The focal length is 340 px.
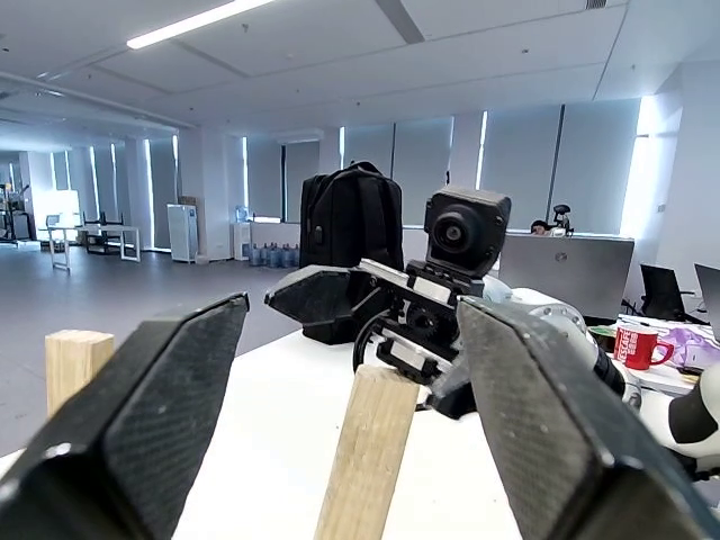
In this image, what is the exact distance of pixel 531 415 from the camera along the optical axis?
0.203 feet

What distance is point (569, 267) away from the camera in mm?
977

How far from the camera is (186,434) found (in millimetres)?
67

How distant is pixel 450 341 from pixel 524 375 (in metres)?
0.138

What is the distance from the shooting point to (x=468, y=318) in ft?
0.295

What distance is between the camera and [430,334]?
7.75 inches

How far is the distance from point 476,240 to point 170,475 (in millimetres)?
199

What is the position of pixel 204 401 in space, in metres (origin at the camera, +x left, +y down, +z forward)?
(0.034, 0.025, 0.075)

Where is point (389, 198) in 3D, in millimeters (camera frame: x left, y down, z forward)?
(-75, -219, 836)

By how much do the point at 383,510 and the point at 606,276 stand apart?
103.9cm

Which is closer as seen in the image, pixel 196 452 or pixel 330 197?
pixel 196 452

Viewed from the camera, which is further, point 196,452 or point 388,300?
point 388,300

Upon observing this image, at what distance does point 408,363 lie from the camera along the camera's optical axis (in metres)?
0.195

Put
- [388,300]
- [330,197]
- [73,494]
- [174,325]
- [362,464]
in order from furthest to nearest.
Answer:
[330,197] → [388,300] → [362,464] → [174,325] → [73,494]

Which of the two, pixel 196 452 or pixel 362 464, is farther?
pixel 362 464

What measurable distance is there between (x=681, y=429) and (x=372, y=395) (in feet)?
1.051

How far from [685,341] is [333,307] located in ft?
3.150

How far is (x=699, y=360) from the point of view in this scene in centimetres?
75.2

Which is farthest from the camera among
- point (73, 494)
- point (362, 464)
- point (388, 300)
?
point (388, 300)

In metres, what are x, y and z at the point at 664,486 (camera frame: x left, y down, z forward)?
(-0.043, 0.028, 0.047)

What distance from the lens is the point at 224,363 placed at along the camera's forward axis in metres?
0.086

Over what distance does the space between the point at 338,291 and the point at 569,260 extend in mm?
992

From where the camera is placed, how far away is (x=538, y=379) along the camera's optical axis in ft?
0.197
